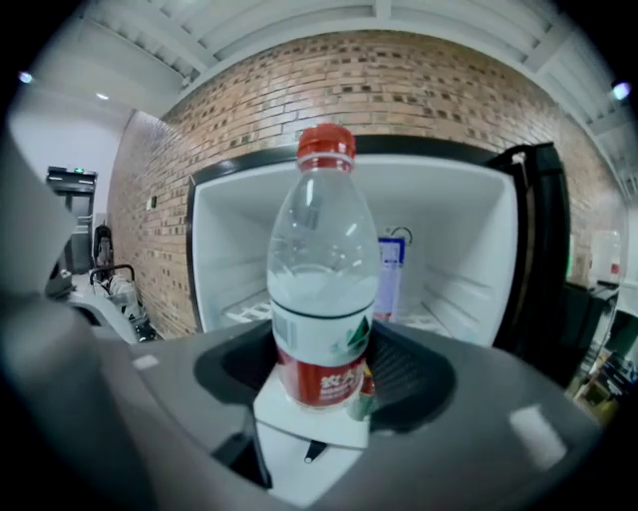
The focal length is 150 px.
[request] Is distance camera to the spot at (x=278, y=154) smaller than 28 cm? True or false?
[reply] True.
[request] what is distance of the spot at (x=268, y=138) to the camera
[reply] 54.3 cm.
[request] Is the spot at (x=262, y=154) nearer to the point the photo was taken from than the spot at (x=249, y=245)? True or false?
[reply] True.
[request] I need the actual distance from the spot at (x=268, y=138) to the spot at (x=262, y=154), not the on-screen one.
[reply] 58.5 cm.
